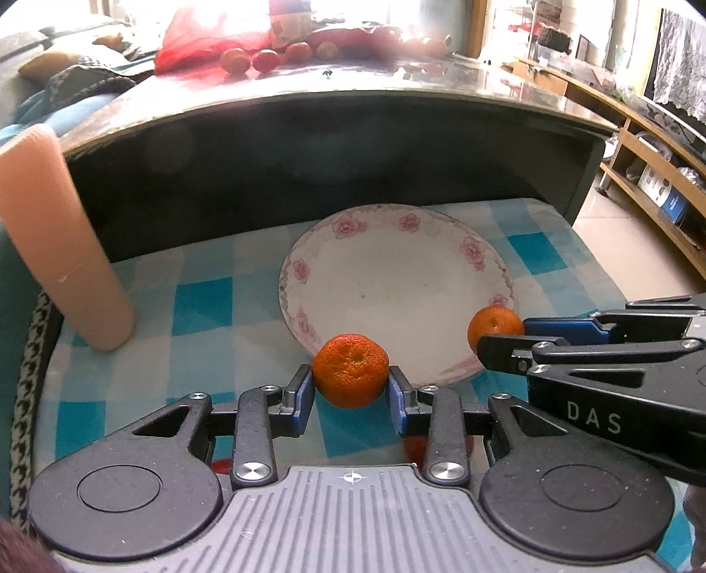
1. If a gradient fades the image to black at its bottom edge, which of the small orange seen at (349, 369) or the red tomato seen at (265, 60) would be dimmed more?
the small orange
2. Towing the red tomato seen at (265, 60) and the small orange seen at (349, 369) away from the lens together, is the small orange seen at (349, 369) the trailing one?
yes
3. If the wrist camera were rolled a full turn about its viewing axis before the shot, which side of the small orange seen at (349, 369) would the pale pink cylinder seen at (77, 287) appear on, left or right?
left
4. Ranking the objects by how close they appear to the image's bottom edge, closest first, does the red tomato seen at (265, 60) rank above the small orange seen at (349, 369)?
no
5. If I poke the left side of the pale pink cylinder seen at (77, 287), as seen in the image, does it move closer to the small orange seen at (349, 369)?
yes
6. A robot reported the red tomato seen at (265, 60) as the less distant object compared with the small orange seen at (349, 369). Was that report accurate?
no
